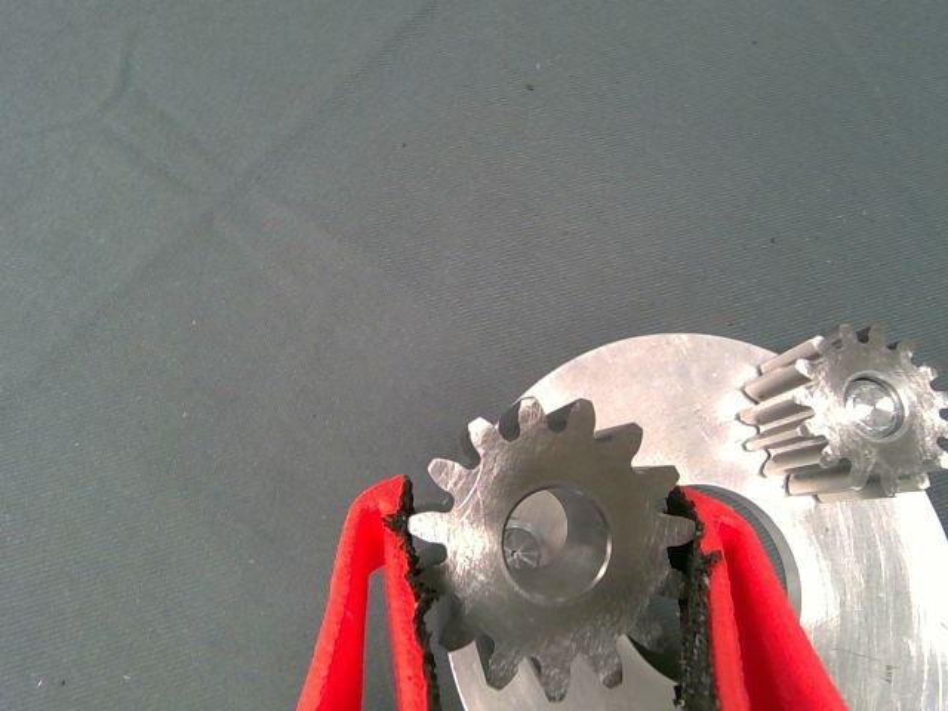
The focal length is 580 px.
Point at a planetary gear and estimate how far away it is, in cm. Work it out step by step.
Location: (590, 573)
Endpoints: (449, 510), (665, 590)
Size in the image = sqrt((665 - 449)**2 + (590 - 510)**2) = 230 px
True size ~ 3.3 cm
Depth = focal length * true size / size in the image = 580 * 3.3 / 230 = 8.3 cm
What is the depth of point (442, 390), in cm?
16.5
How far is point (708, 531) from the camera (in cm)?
8.3
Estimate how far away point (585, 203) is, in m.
0.18
